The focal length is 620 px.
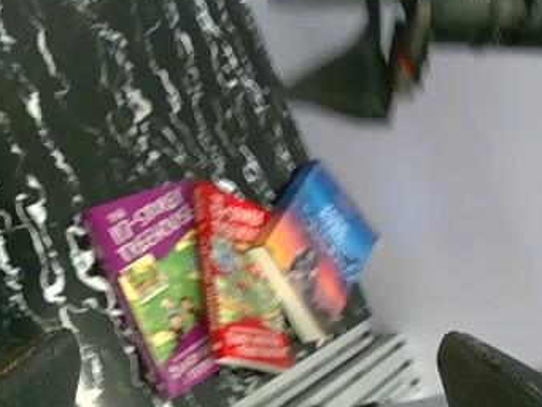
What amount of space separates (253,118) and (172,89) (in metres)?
0.13

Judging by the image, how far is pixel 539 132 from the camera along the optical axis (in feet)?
2.36

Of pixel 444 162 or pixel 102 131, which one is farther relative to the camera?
pixel 444 162

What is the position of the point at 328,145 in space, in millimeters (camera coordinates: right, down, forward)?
(81, -81, 893)

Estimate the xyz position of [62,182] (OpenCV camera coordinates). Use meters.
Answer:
(-0.202, -0.020, 0.605)

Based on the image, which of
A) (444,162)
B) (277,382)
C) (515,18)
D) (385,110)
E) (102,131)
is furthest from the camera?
(444,162)

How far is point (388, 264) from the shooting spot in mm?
879

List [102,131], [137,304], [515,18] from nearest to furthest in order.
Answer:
[515,18] < [137,304] < [102,131]

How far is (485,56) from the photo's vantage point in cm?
73.8

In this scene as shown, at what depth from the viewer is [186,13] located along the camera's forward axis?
811 mm

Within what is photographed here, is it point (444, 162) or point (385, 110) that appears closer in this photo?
point (385, 110)

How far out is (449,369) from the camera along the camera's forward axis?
140mm

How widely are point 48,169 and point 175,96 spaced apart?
0.667 ft

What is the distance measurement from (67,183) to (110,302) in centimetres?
12.4

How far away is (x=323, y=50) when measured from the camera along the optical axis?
0.87m

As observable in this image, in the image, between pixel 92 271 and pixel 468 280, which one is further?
pixel 468 280

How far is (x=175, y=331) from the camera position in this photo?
0.61 metres

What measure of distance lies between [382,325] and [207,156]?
0.37 meters

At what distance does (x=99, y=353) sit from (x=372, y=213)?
1.474 feet

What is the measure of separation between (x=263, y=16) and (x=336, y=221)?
315 mm

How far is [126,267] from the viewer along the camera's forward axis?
59.2 cm

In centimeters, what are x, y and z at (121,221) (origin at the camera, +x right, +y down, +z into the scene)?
(-14.6, 1.8, 60.6)

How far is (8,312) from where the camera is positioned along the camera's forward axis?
20.71 inches
